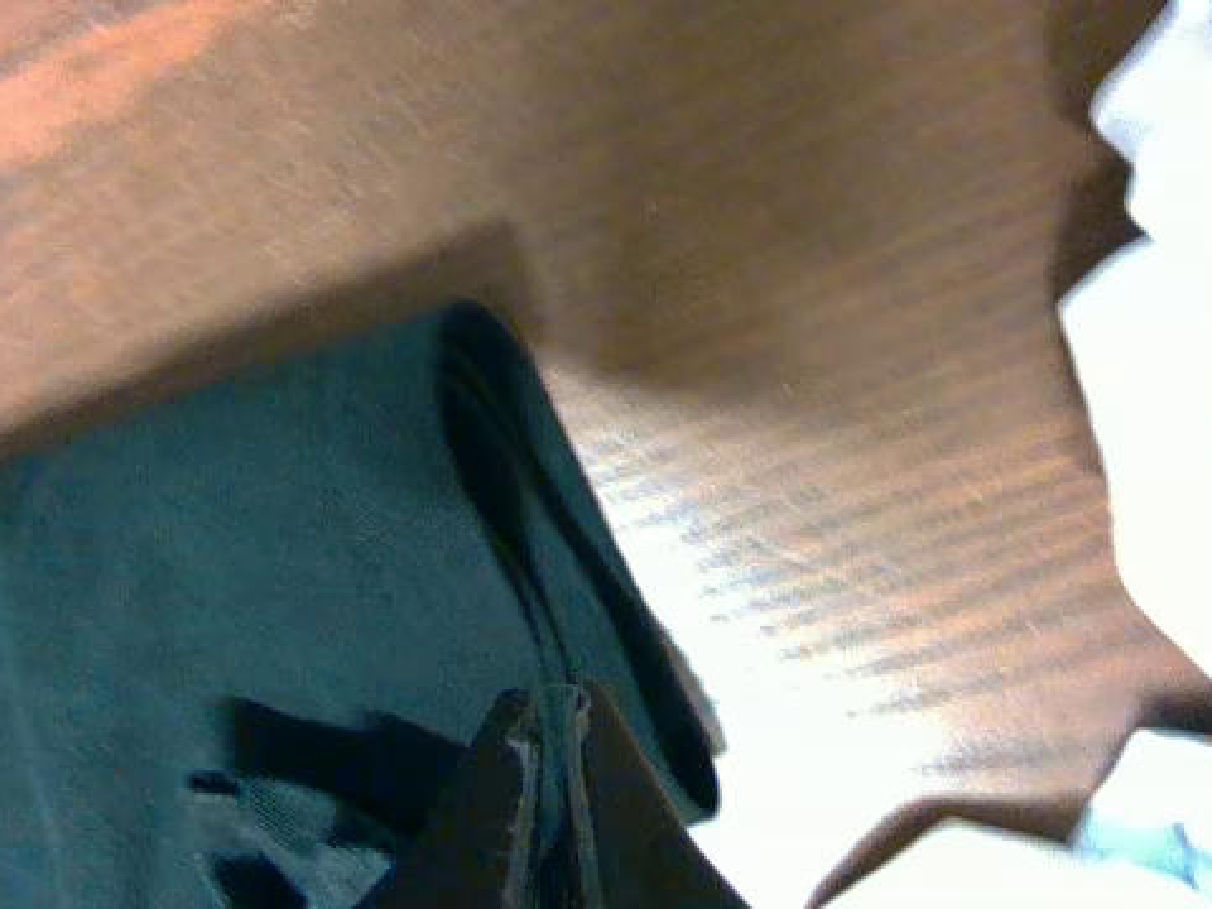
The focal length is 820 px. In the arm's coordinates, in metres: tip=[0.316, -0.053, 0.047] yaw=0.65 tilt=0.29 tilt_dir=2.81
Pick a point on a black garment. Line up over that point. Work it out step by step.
Black garment: at (301, 559)
Spot straight below the gripper: (602, 581)
Gap right in the picture ≈ -0.057 m
Gap up in the picture ≈ 0.002 m
Picture right, in the arm's axes = (cos(yaw), sin(yaw)) = (cos(0.65), sin(0.65)) = (0.796, 0.605)
Picture up, in the arm's axes = (-sin(yaw), cos(yaw)) = (-0.605, 0.796)
Move = gap right · picture right + gap up · picture up = -0.057 · (0.796, 0.605) + 0.002 · (-0.605, 0.796) = (-0.047, -0.033) m
New position = tip + move = (0.316, -0.053) + (-0.047, -0.033) = (0.269, -0.086) m
Length of the move = √((-0.047)² + (-0.033)²) = 0.057 m
Lined up to begin with (within 0.02 m)? 0.057 ≥ 0.02, so no
